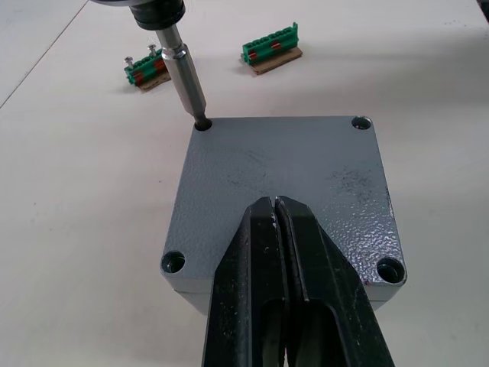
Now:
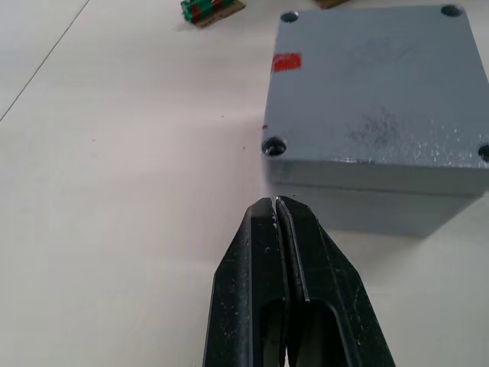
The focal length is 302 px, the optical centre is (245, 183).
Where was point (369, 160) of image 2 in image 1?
hidden
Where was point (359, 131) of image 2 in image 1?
hidden
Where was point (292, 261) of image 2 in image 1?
on the gripper
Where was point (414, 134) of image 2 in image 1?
hidden
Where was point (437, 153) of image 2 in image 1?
hidden
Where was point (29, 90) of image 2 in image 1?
out of view
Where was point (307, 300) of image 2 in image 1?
on the gripper
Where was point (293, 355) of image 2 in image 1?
on the gripper
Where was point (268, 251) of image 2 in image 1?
on the gripper
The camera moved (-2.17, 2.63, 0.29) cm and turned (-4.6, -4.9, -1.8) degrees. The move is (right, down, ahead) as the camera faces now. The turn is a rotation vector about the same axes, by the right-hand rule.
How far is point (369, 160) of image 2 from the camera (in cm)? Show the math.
Same point in image 1: hidden, so can't triangulate
Depth by eye ≈ 9.1 cm
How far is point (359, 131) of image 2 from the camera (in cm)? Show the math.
Same point in image 1: hidden, so can't triangulate
Depth by eye ≈ 9.6 cm
